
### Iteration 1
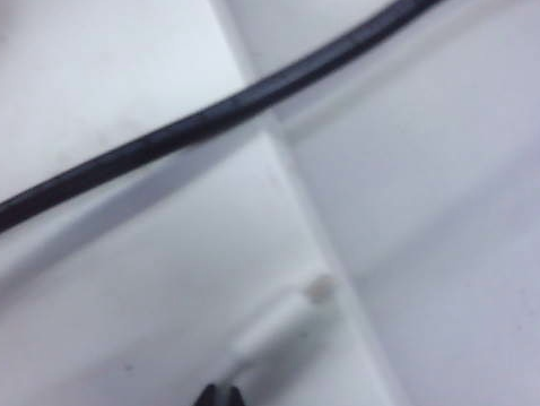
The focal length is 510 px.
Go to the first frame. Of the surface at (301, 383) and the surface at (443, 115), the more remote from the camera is the surface at (443, 115).

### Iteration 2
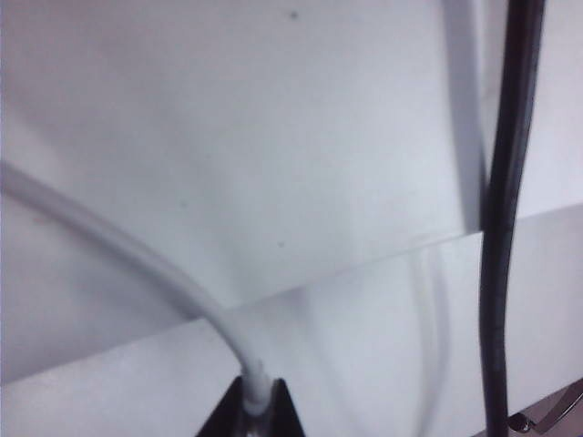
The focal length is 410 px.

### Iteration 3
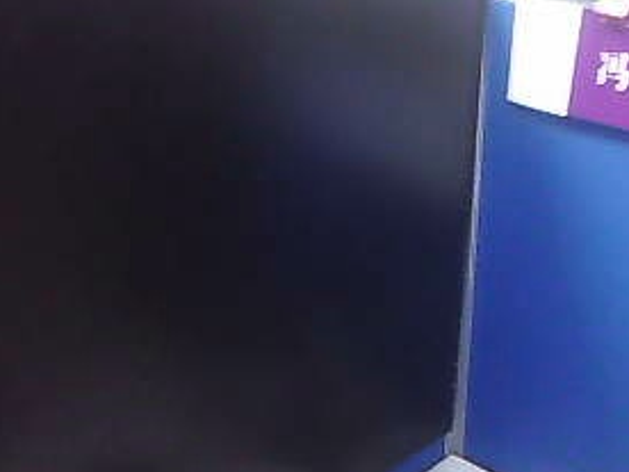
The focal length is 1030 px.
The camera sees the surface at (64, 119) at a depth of 0.403 m.
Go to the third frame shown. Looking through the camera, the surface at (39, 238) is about 0.411 m away.
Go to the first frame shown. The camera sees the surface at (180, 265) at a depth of 0.122 m.
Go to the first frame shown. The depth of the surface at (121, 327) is 0.123 m.
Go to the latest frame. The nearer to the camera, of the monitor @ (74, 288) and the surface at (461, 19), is the monitor @ (74, 288).
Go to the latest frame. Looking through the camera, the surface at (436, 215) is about 0.598 m away.
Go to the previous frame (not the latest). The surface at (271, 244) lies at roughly 0.083 m from the camera.
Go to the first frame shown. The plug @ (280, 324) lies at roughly 0.112 m from the camera.
